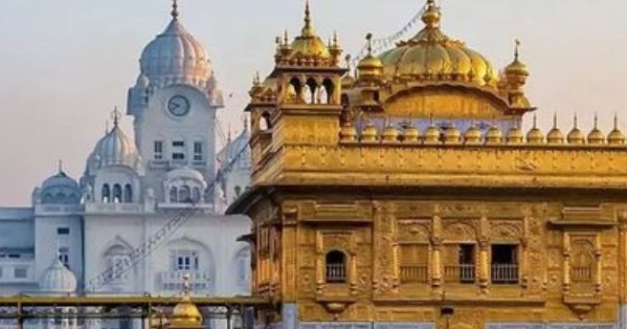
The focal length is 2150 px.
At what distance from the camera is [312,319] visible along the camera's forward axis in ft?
146

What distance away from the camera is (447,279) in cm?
4518

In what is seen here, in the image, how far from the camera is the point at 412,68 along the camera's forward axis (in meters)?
49.9

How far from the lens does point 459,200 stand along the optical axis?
45.0 m

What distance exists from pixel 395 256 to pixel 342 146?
2.57 m

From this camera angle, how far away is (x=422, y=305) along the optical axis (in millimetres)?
45027

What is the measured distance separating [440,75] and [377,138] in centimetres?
513

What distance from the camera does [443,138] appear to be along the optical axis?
149ft

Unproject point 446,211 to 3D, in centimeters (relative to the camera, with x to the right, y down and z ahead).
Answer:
(280, 100, 4508)

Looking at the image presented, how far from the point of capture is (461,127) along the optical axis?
1939 inches

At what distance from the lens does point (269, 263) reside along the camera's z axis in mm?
47433

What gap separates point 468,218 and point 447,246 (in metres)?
0.74

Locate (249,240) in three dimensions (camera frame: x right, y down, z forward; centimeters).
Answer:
(-158, 188, 5315)

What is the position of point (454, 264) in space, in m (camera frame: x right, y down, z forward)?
(2.97, 2.11, 45.24)

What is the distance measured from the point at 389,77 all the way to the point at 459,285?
665 centimetres

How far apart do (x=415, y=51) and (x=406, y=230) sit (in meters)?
6.81

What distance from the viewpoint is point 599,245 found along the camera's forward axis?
149ft

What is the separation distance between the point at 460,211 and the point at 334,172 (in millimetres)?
2810
